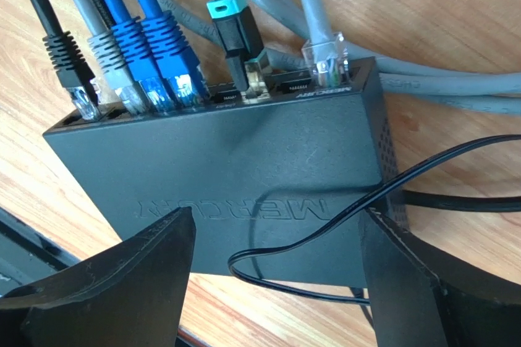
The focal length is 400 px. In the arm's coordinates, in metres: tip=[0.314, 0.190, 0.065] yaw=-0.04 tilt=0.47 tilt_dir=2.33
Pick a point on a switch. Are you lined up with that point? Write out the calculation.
Switch: at (257, 163)
Spot straight below the gripper: (285, 199)
Gap right in the picture ~ -0.011 m
Gap up in the picture ~ 0.015 m
Picture right, in the arm's axes = (cos(yaw), sin(yaw)) = (cos(-0.04), sin(-0.04)) = (0.999, -0.040)
Picture up, in the arm's axes = (-sin(yaw), cos(yaw)) = (0.040, 0.999)
Move = gap right * picture right + gap up * picture up = -0.011 * (0.999, -0.040) + 0.015 * (0.040, 0.999) = (-0.010, 0.015) m
New position = tip + move = (0.314, 0.190) + (-0.010, 0.015) = (0.304, 0.205) m
Length of the move = sqrt((-0.010)**2 + 0.015**2) = 0.018 m
Lined up (within 0.02 m)? 0.018 < 0.02, so yes
